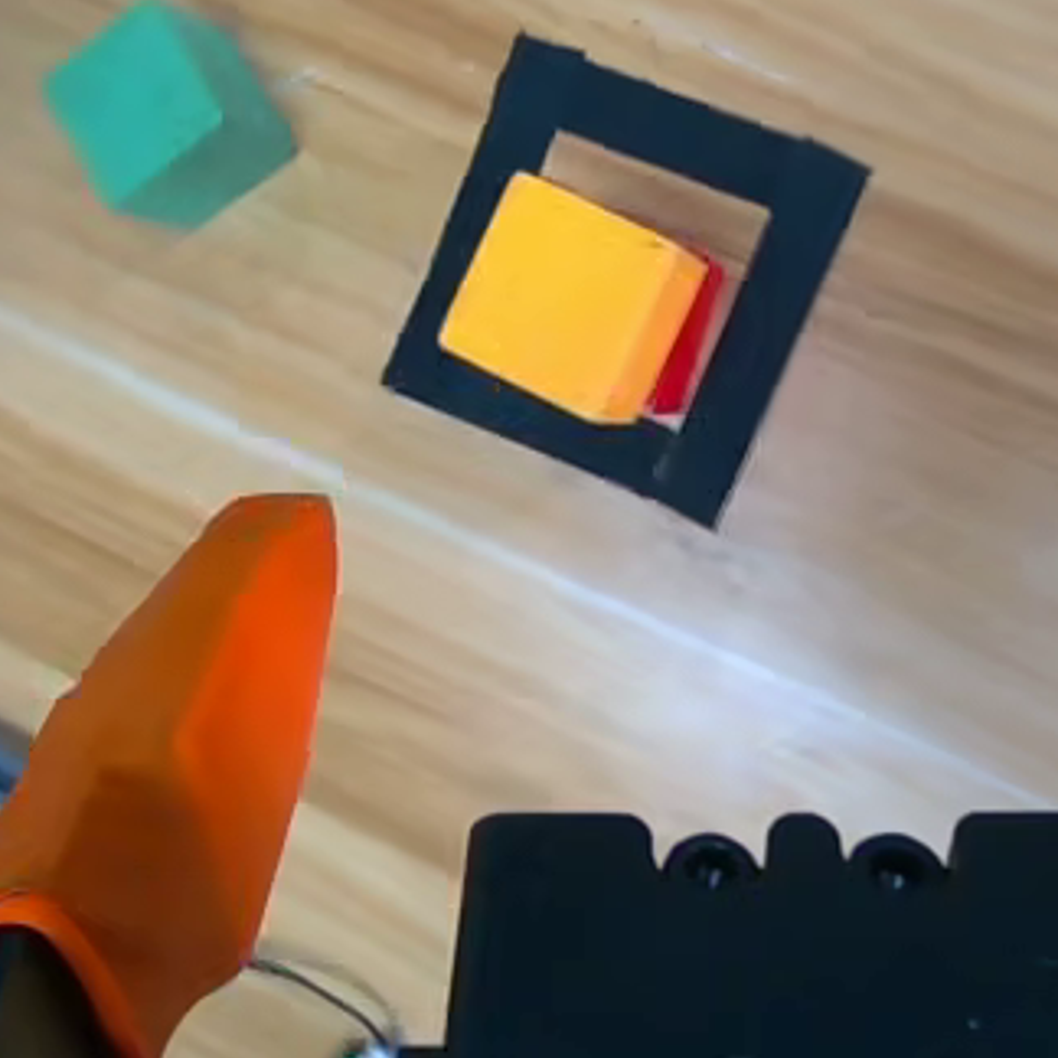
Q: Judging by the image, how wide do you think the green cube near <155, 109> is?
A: The estimated width of the green cube near <155, 109> is 5.5 centimeters.
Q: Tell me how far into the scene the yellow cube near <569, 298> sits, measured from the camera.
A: The range from the camera to the yellow cube near <569, 298> is 26.3 centimeters.
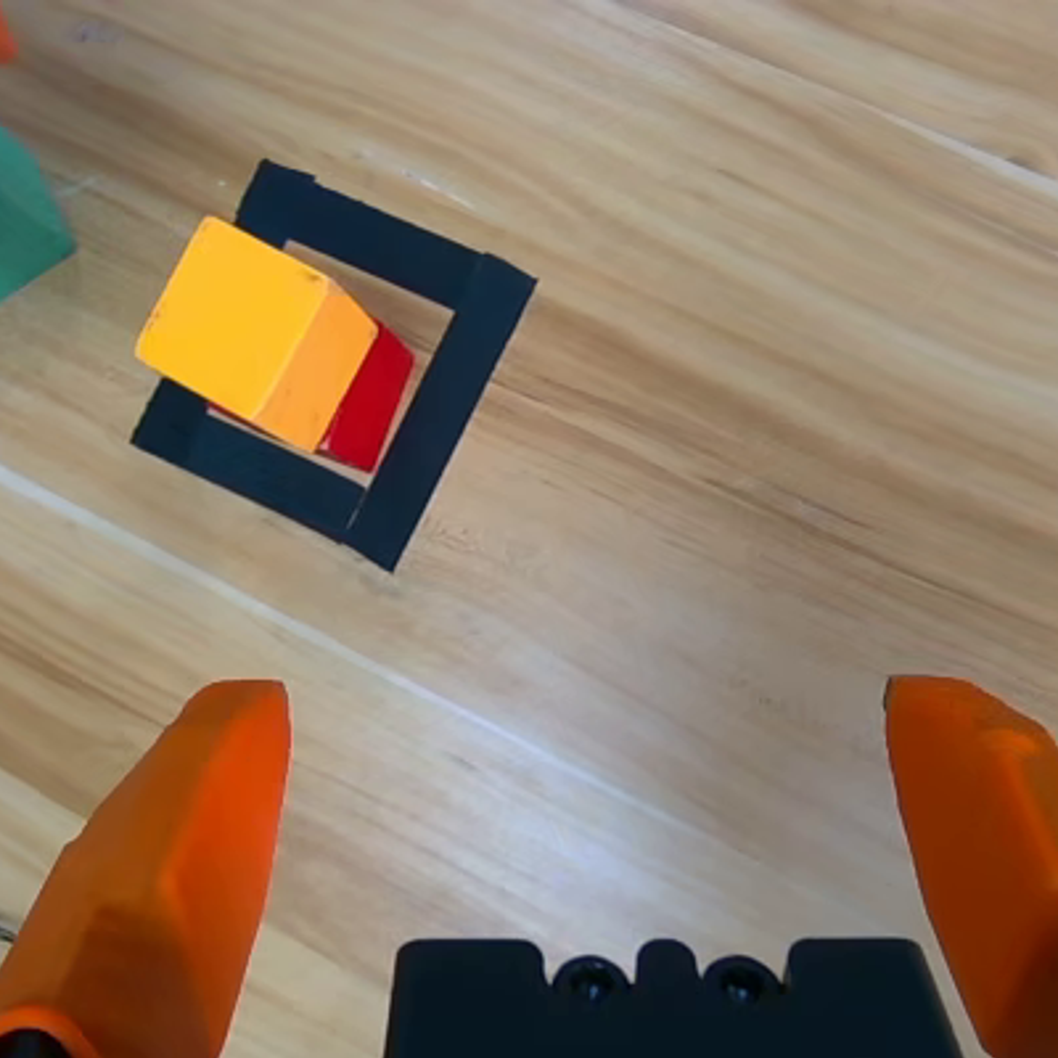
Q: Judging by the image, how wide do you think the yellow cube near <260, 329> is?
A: The estimated width of the yellow cube near <260, 329> is 5.1 centimeters.
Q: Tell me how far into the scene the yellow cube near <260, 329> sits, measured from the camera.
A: The range from the camera to the yellow cube near <260, 329> is 25.2 centimeters.
